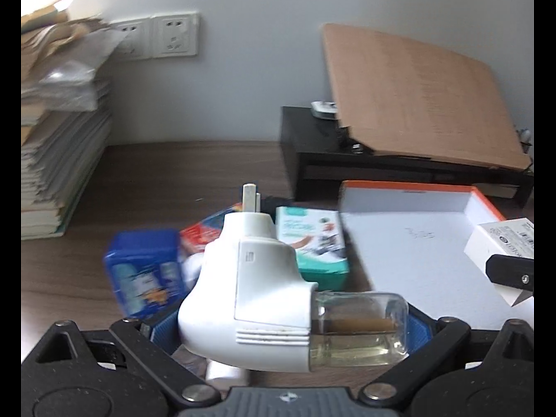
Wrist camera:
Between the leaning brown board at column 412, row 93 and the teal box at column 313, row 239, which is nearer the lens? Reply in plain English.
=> Of the two, the teal box at column 313, row 239 and the leaning brown board at column 412, row 93, the one nearest the camera is the teal box.
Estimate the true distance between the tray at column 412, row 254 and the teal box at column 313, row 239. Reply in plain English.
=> The tray at column 412, row 254 and the teal box at column 313, row 239 sit about 135 mm from each other.
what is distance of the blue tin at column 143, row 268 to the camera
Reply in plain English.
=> The camera's distance to the blue tin at column 143, row 268 comes out to 210 mm.
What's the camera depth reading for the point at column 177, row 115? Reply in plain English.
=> Relative to the camera, the point at column 177, row 115 sits at a depth of 557 mm.
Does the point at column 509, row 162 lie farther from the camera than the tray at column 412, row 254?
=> yes
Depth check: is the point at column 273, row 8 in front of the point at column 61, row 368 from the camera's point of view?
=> no
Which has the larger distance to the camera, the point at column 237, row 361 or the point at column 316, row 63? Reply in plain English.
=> Out of the point at column 237, row 361 and the point at column 316, row 63, the one further from the camera is the point at column 316, row 63.
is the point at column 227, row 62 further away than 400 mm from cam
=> yes
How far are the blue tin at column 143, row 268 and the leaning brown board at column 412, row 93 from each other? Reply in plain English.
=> Measured in 3D, the distance from the blue tin at column 143, row 268 to the leaning brown board at column 412, row 93 is 457 mm.
